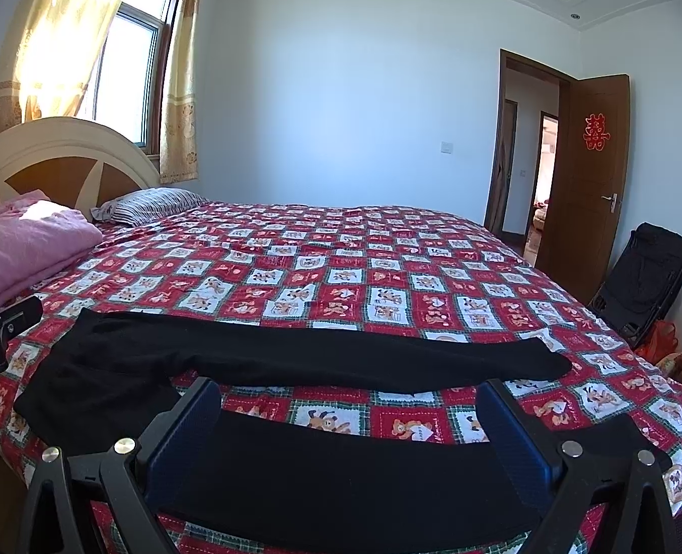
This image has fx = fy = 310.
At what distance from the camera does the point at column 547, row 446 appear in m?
0.06
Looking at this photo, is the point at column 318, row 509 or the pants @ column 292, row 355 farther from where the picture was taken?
pants @ column 292, row 355
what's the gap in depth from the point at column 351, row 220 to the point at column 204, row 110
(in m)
0.84
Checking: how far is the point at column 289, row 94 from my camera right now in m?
2.15
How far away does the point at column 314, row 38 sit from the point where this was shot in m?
1.96
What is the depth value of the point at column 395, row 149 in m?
2.31
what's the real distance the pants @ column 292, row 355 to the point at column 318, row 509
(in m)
0.23
